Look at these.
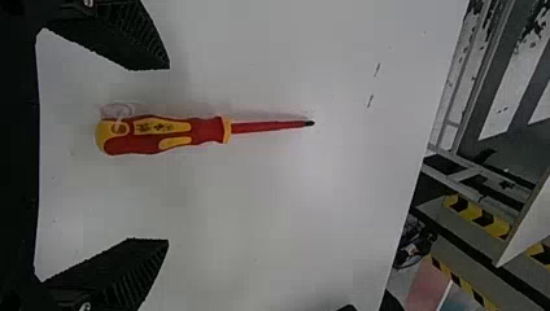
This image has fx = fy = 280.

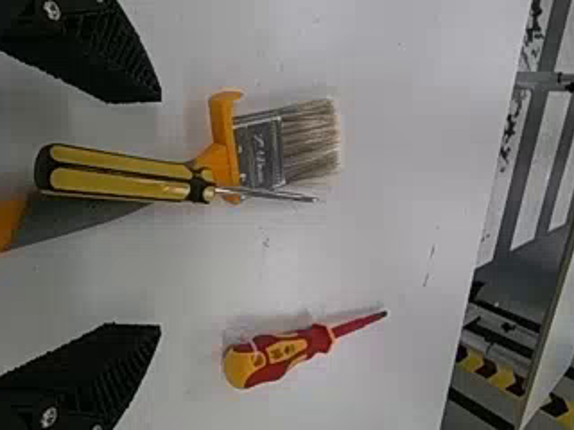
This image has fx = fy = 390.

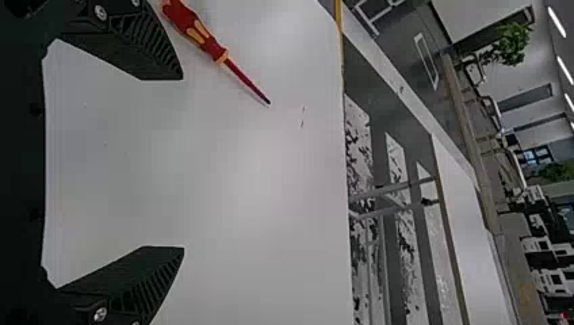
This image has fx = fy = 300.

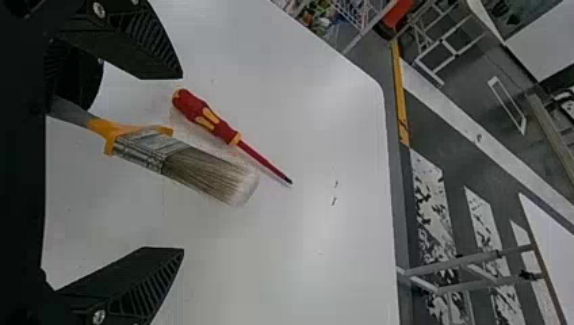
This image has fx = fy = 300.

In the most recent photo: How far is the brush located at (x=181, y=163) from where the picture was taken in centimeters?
19.4 centimeters
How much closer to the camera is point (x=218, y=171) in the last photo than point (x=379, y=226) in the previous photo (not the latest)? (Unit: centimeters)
154.9 centimeters
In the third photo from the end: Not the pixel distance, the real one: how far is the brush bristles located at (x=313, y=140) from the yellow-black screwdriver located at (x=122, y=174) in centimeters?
13.1 centimeters
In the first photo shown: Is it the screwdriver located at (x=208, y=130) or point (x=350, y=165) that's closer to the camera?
The screwdriver located at (x=208, y=130)
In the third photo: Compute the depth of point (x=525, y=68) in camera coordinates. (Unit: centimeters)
706.4 centimeters
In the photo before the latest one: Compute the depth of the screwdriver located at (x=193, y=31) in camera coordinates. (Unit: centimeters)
38.3 centimeters
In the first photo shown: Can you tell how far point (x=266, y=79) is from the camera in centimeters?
26.4 centimeters
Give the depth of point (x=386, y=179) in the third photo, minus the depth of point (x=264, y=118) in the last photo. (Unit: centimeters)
210.3 centimeters
